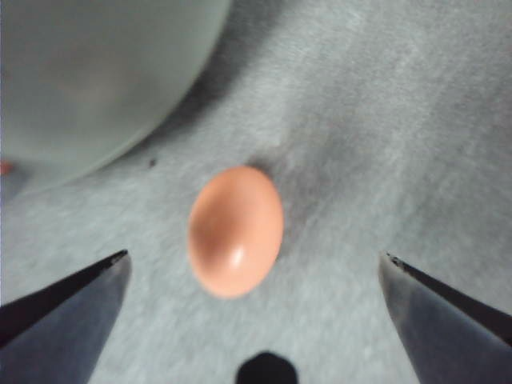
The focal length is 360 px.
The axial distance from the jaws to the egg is 2.3 cm.
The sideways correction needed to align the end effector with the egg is 1.1 cm to the left.
